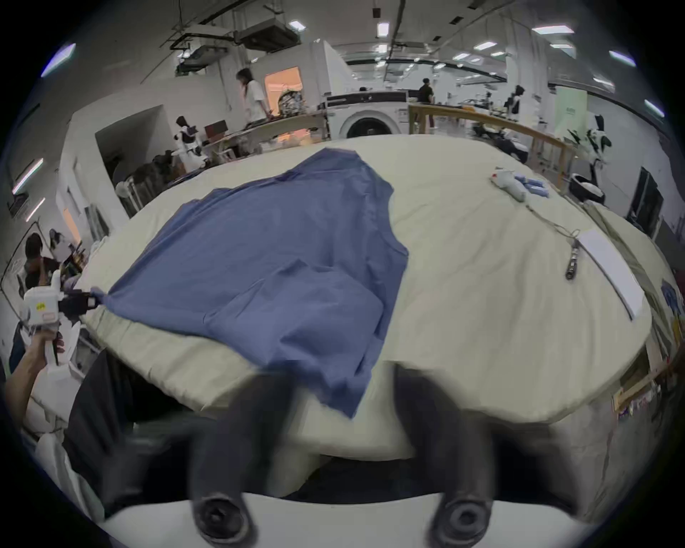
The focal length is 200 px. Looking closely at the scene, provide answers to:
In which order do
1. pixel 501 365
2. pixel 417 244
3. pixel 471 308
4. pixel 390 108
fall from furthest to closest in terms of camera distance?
1. pixel 390 108
2. pixel 417 244
3. pixel 471 308
4. pixel 501 365

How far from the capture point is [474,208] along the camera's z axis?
0.278 meters

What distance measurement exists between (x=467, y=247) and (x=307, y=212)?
24.6 cm

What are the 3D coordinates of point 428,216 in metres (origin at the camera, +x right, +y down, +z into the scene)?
(0.126, -0.085, 0.272)

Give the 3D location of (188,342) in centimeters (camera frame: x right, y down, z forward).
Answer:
(-17.7, 7.9, 18.1)

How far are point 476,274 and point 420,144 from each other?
22.13 inches

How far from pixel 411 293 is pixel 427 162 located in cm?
39.4

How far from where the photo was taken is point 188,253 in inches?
11.66

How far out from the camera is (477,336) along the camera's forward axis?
15.6 cm

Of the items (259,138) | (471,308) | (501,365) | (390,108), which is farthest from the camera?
(259,138)

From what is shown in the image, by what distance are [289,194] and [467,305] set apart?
0.355 m

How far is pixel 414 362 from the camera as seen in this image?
15.3 centimetres

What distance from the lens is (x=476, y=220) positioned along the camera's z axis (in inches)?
10.11

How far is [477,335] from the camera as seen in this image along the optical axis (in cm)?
15.6

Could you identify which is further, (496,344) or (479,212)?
(479,212)

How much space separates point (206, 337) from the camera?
18.1cm

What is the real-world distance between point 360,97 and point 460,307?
1527 mm

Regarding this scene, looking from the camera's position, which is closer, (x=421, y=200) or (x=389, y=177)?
(x=421, y=200)

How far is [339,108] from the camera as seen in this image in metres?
1.131

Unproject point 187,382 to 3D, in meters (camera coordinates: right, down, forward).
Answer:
(-0.159, 0.111, 0.149)

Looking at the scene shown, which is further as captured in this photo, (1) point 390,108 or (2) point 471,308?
(1) point 390,108

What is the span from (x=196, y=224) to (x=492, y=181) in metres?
0.671

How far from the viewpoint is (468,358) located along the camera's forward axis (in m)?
0.146
